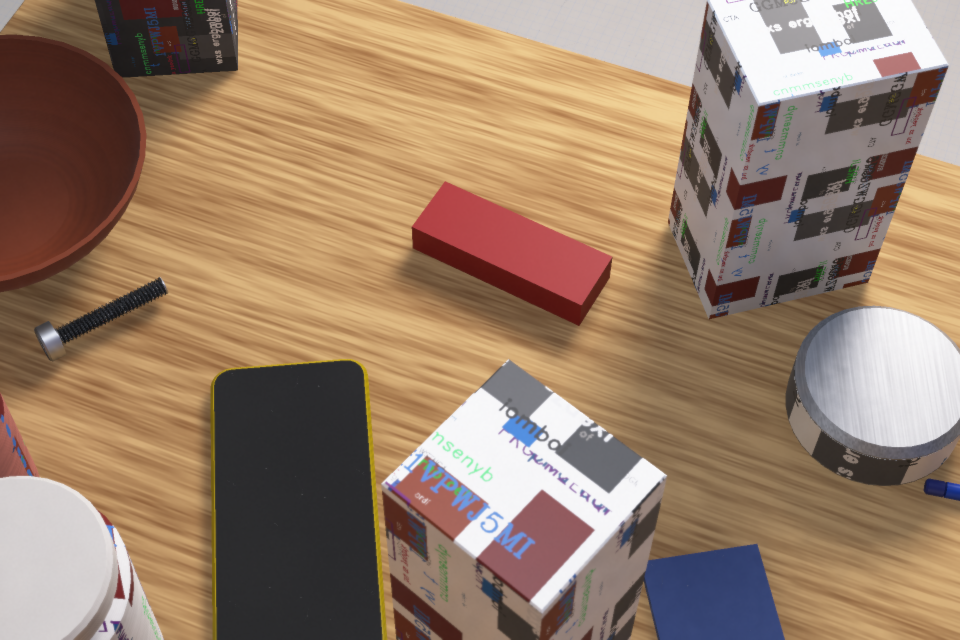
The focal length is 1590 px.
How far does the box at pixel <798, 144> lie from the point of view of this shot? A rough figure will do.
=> 702 mm.
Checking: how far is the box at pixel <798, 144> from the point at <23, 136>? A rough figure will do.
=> 421 mm.
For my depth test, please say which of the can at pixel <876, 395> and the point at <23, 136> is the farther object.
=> The point at <23, 136>.
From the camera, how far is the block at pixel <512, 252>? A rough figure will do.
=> 808 mm.
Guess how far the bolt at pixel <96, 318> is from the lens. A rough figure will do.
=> 792 mm.
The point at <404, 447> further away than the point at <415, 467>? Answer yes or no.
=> Yes.
